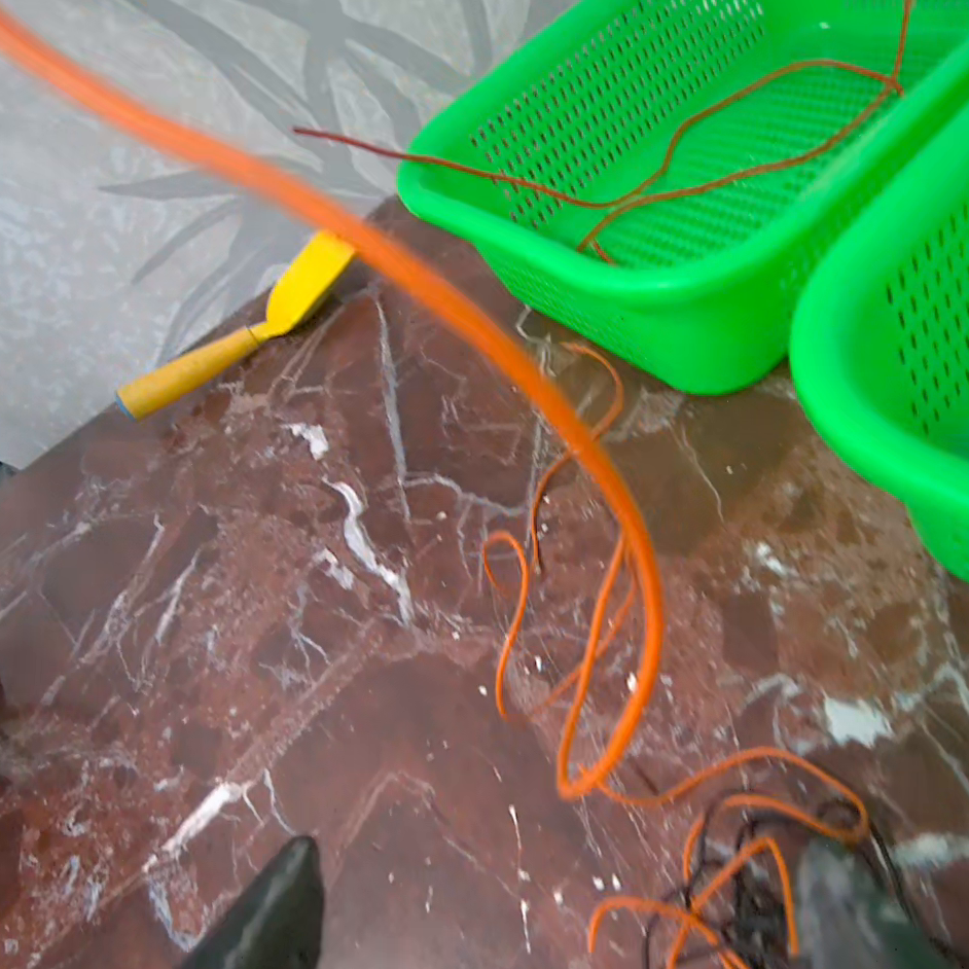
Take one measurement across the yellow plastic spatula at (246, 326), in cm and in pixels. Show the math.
Actual size ≈ 19.5 cm
Endpoints: (132, 416), (350, 246)
Size in pixels = √((350 - 132)² + (416 - 246)²) = 276 px
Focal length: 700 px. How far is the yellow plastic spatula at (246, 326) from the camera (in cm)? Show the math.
Depth = focal length · actual size / size in pixels = 700 · 19.5 / 276 = 49.5 cm
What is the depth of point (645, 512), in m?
0.315
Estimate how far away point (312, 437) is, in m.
0.444
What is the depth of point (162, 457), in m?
0.495
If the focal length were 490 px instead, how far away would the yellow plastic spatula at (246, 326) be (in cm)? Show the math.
Depth = focal length · actual size / size in pixels = 490 · 19.5 / 276 = 34.6 cm
